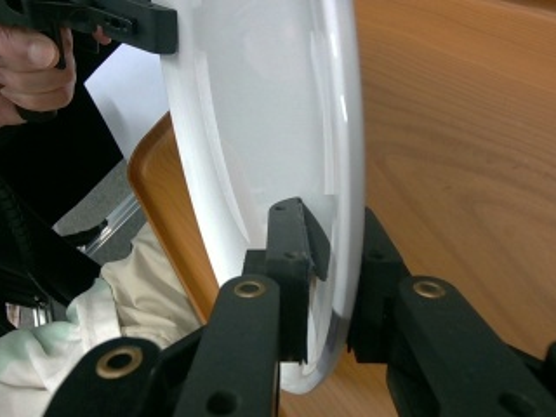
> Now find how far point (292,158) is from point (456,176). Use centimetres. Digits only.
10
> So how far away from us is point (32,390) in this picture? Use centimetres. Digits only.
29
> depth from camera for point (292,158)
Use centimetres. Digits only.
13
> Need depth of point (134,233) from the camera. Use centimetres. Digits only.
133
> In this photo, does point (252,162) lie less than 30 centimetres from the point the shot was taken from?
Yes.
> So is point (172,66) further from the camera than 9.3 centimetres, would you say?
Yes.
